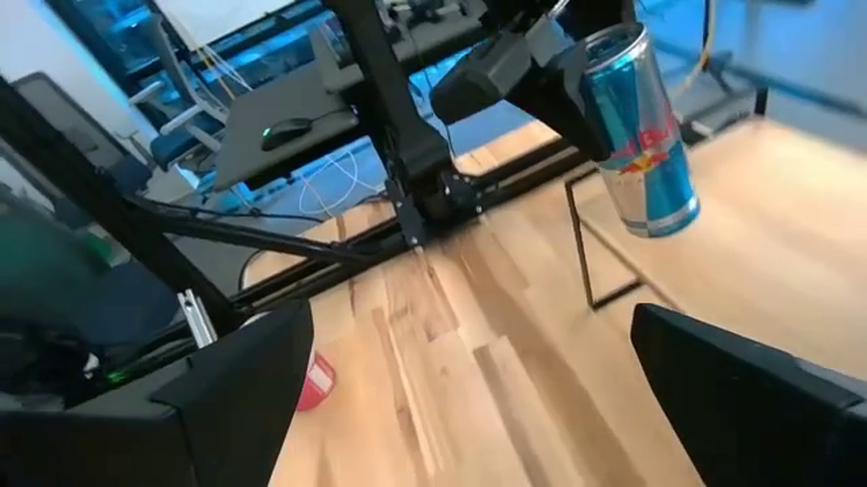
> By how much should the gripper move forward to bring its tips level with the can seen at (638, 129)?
About 16.7 cm, forward only.
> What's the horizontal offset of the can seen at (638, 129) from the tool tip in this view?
Around 10.4 cm to the right.
